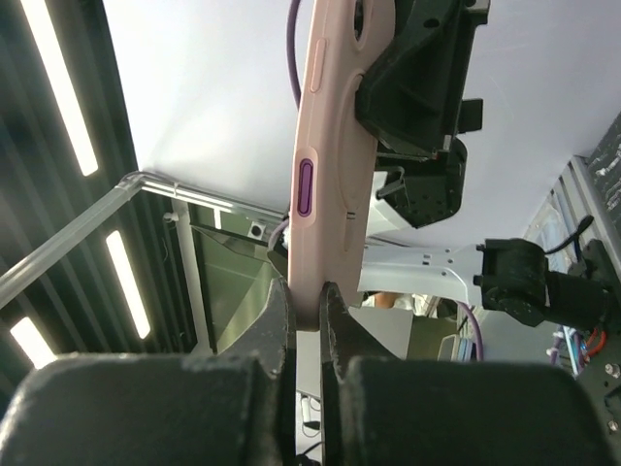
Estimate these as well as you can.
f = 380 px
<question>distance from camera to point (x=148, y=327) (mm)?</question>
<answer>3342</answer>
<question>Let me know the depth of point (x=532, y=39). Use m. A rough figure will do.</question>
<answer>0.55</answer>
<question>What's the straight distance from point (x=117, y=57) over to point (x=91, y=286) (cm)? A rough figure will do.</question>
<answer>222</answer>
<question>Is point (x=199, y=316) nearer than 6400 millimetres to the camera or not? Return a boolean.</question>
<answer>True</answer>
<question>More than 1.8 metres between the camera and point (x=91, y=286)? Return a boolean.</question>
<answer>True</answer>
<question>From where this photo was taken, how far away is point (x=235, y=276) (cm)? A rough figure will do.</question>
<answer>362</answer>
